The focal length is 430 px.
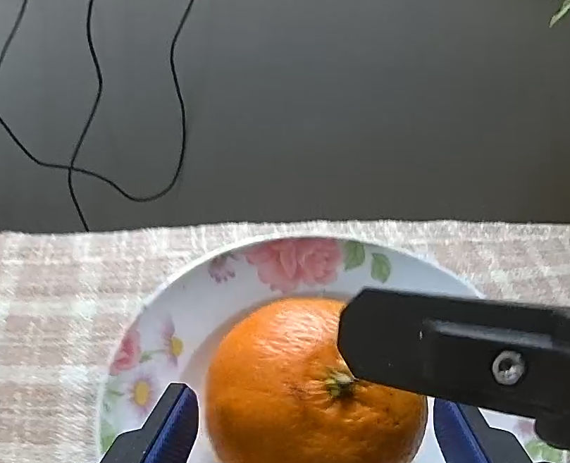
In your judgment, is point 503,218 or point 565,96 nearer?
point 565,96

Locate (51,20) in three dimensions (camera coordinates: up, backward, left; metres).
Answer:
(0.219, -0.358, 0.239)

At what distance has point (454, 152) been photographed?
60.5 centimetres

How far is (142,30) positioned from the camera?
1.304 ft

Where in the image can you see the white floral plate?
[214,294]

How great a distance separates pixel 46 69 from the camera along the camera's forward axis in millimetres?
388

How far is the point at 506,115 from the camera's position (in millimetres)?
571

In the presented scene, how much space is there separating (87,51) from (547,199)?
78.1cm

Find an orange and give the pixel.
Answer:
(312,415)

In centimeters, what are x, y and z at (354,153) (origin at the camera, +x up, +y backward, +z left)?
(10.5, -57.3, -9.2)

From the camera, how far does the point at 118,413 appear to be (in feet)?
0.428

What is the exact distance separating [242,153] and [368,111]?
16.8 cm

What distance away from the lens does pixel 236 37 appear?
1.428ft

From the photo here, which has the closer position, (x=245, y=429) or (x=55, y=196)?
(x=245, y=429)

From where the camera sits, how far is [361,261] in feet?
0.669

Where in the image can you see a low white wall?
(327, 105)

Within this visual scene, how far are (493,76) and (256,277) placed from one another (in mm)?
506

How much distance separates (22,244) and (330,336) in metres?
0.199

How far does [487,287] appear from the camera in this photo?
243mm

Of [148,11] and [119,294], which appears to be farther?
[148,11]
